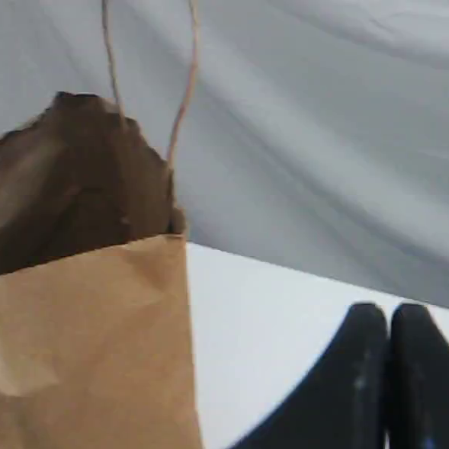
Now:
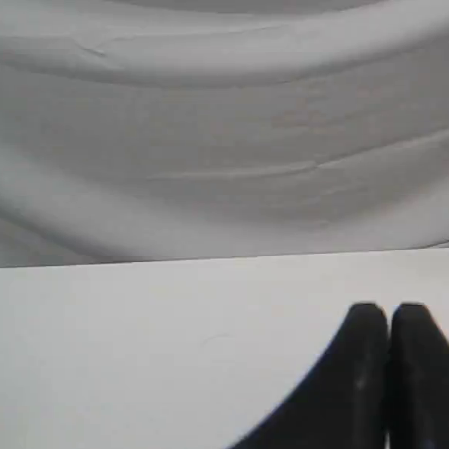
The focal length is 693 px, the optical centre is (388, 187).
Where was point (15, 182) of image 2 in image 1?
[285, 126]
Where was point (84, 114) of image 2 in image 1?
[357, 79]
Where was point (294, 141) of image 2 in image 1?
out of view
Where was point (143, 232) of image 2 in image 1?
[385, 196]
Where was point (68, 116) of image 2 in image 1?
[342, 77]
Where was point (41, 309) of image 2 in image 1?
[295, 326]
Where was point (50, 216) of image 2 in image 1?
[308, 163]
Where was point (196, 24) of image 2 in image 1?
out of view
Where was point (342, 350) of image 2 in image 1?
on the gripper
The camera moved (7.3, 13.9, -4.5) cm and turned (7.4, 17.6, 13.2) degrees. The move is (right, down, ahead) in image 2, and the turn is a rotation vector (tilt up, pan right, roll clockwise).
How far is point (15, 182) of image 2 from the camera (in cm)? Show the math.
Match in image 1: (285, 126)
Lens distortion: small
With the camera's turn undone = (285, 126) rotated by (-7.4, -17.6, -13.2) degrees = (49, 268)
Parallax in y = 268 - 182 = 86 px
Pixels from centre = 268 - 187 = 81 px
Depth = (focal length * move down - pixels from centre * move ahead) / parallax = (693 * 13.9 - 81 * (-4.5)) / 86 = (9632.7 - (-364.5)) / 86 = 9997.2 / 86 = 116.2 cm
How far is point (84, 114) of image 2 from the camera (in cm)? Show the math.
Match in image 1: (357, 79)
Lens distortion: small
With the camera's turn undone = (357, 79) rotated by (-7.4, -17.6, -13.2) degrees = (121, 201)
Parallax in y = 201 - 114 = 87 px
Pixels from centre = 201 - 187 = 14 px
Depth = (focal length * move down - pixels from centre * move ahead) / parallax = (693 * 13.9 - 14 * (-4.5)) / 87 = (9632.7 - (-63)) / 87 = 9695.7 / 87 = 111.4 cm
